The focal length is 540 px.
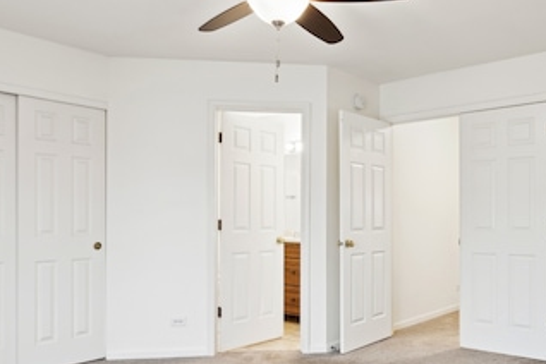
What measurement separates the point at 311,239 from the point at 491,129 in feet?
5.86

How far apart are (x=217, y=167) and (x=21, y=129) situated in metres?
1.41

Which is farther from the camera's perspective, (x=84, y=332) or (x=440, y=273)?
(x=440, y=273)

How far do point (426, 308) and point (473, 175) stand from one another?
71.4 inches

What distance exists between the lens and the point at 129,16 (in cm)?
371

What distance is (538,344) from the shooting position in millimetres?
3996

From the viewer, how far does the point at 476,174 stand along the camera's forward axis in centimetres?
448

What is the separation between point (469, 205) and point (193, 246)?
7.73ft

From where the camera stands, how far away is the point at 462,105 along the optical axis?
4.53 m

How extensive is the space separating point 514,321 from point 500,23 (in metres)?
2.37

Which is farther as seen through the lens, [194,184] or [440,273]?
[440,273]

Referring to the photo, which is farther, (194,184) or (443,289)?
(443,289)

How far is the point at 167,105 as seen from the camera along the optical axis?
4.65 meters

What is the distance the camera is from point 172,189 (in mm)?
4610

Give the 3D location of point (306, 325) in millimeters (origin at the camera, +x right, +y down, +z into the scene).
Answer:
(295, 1200, 4528)

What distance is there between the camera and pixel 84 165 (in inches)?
180

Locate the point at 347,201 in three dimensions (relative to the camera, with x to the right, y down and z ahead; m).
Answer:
(0.64, 0.17, 4.54)

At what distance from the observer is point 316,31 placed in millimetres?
2823

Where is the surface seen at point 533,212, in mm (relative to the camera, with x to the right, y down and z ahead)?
(2087, 240, 4079)

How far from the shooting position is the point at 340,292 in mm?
4483

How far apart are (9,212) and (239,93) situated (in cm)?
189
